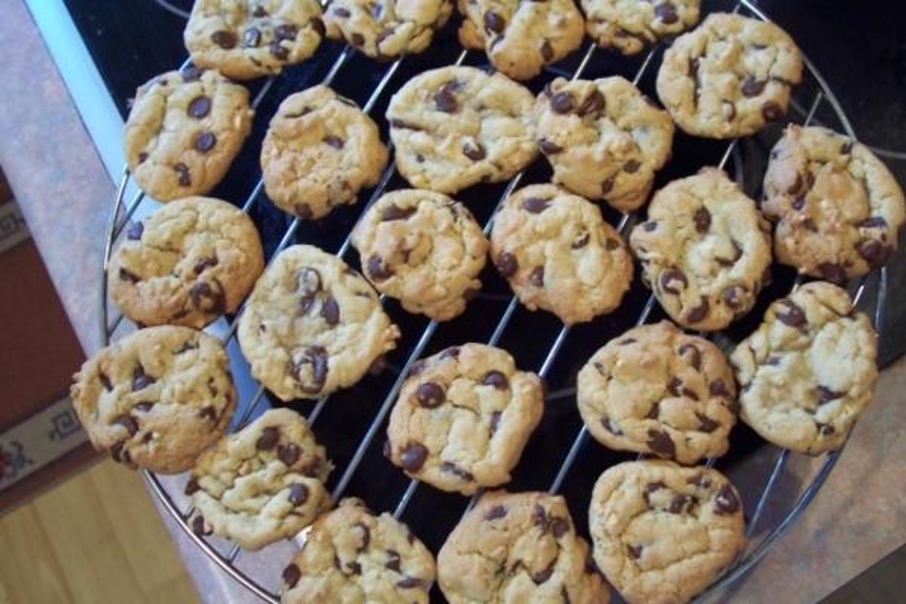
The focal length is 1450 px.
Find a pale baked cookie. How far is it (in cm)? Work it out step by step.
Position in the image: (807, 369)
Opposite edges: (785, 446), (831, 284)
Apparent size = sqrt((831 - 785)**2 + (446 - 284)**2) = 168 px
Physical size ~ 6.3 cm
Distance from the camera = focal length * physical size / apparent size = 1450 * 6.3 / 168 = 54.4 cm
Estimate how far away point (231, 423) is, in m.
0.577
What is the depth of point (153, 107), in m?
0.601
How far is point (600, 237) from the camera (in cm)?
57.0
